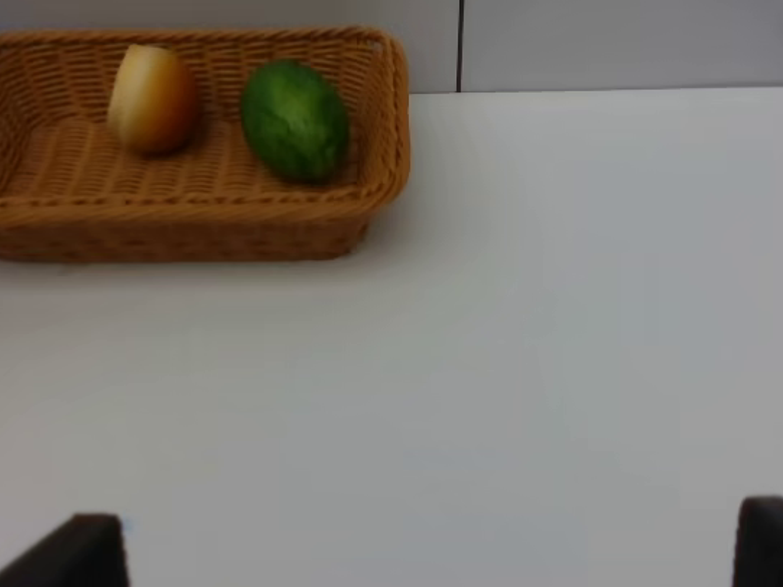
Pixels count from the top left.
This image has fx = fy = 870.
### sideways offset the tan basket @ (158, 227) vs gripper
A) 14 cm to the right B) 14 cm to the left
B)

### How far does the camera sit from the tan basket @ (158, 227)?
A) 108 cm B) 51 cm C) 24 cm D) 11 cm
B)

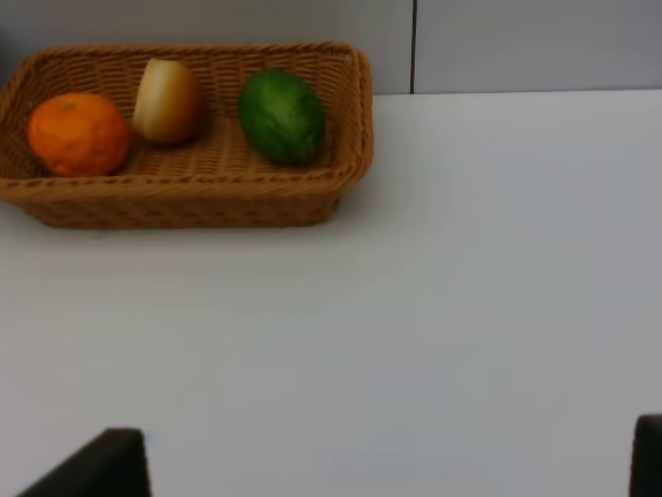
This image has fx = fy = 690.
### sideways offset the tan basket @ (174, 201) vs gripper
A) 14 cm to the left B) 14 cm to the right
A)

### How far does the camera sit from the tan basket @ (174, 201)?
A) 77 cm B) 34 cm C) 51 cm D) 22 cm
C)

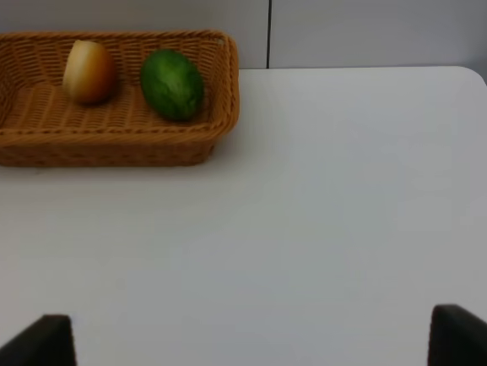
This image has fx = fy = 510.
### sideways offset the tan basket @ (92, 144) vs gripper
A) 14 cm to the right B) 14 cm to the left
B)

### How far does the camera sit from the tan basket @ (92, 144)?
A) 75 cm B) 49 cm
B)

